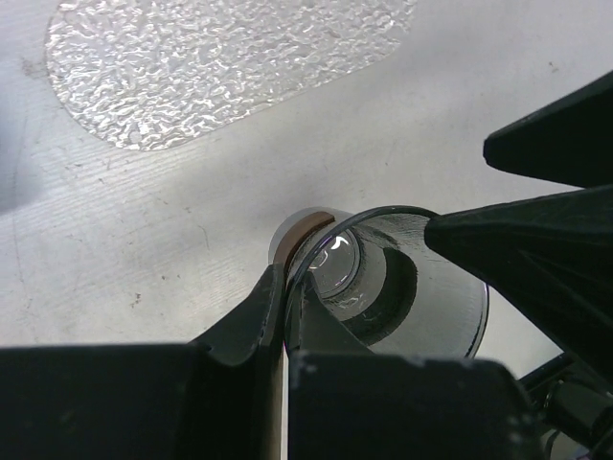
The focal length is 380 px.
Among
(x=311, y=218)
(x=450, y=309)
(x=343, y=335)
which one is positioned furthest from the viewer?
(x=311, y=218)

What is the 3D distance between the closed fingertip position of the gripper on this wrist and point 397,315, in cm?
6.5

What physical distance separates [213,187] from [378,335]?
178 millimetres

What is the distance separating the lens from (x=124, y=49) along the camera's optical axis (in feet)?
0.861

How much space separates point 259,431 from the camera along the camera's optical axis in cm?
6.5

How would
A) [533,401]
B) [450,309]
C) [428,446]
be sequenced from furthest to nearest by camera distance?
[533,401], [450,309], [428,446]

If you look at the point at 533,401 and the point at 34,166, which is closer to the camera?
the point at 34,166

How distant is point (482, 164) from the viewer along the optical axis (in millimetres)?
368

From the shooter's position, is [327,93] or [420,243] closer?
[420,243]

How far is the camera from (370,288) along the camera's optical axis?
0.201 meters

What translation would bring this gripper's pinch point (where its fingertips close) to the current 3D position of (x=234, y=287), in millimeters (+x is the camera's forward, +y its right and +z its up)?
(165, -54, -28)

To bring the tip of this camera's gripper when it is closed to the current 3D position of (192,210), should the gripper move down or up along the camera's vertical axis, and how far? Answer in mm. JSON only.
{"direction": "up", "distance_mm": 36}

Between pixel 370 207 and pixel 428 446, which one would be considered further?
pixel 370 207

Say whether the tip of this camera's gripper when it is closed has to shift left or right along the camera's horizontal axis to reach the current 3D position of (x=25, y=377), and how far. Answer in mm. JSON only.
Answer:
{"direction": "left", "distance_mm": 19}

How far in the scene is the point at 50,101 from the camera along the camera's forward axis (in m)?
0.255

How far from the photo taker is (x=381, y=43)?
0.317 metres

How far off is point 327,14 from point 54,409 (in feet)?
1.091

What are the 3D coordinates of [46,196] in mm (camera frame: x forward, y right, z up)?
(263, -183, 26)

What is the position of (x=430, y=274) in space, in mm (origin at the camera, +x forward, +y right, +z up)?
(170, 57, -18)

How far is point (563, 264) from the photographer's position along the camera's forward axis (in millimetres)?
95

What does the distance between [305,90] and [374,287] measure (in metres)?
0.183

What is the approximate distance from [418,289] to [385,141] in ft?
0.627

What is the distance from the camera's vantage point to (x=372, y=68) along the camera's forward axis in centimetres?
31.9

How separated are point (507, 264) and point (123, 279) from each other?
0.268m

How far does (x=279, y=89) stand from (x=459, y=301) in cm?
21.9

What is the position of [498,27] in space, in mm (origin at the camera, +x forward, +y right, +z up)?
(349, 182, 194)

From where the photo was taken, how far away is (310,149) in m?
0.314
